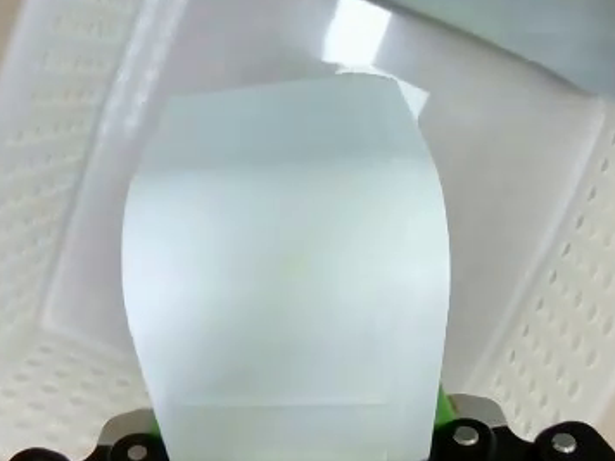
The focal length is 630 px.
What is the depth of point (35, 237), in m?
0.230
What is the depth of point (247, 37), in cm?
23.8
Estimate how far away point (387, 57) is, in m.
0.233
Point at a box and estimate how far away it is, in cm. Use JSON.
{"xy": [285, 292], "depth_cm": 8.8}
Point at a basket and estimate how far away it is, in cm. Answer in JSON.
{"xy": [28, 190], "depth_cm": 21.1}
